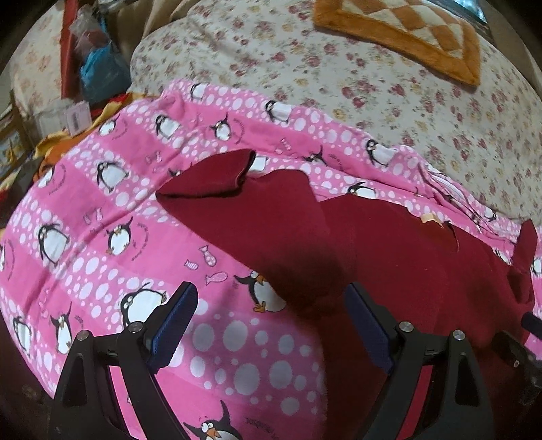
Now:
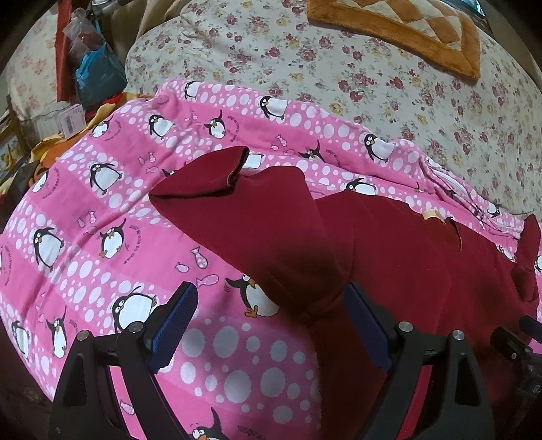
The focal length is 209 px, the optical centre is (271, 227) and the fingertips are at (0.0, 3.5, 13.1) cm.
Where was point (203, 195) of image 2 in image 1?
[210, 195]
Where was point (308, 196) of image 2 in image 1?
[312, 198]
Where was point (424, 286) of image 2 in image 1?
[422, 287]
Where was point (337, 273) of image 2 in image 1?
[340, 272]
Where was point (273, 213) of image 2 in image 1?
[280, 214]
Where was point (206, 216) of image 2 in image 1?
[214, 216]
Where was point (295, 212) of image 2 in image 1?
[301, 213]
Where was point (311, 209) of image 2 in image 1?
[315, 211]
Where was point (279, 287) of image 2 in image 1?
[286, 284]
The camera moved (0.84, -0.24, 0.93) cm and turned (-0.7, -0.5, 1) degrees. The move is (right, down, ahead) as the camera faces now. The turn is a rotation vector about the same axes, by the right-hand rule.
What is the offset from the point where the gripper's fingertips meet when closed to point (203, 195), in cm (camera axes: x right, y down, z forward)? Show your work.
Same point in image 1: (210, 195)
Lens distortion: small
With the camera's turn undone = (210, 195) rotated by (0.7, 0.5, -1) degrees = (211, 194)
Disparity in x = 211 - 203 = 8 px, too small to triangulate
Depth: about 23.5 cm
Right of the camera: about -8.0 cm
Down from the camera: about -3.8 cm
From the fingertips = (right, down, depth) - fingertips = (-8.0, -3.8, 23.5) - (0.0, 3.5, 13.1) = (-8.0, -7.3, 10.4) cm
Between the fingers? no
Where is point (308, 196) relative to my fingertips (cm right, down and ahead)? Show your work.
Same point in image 1: (312, 198)
Lens distortion: small
With the camera's turn undone = (312, 198) rotated by (0.7, 0.5, -1) degrees = (313, 195)
Disparity in x = 313 - 308 = 5 px, too small to triangulate
Depth: about 19.5 cm
Right of the camera = (x - centre x) * depth / focal length = (308 - 271) * 19.5 / 209 = 3.5 cm
Down from the camera = (y - centre y) * depth / focal length = (196 - 227) * 19.5 / 209 = -2.9 cm
From the fingertips = (right, down, depth) - fingertips = (3.5, -2.9, 19.5) - (0.0, 3.5, 13.1) = (3.5, -6.4, 6.4) cm
Between the fingers? no
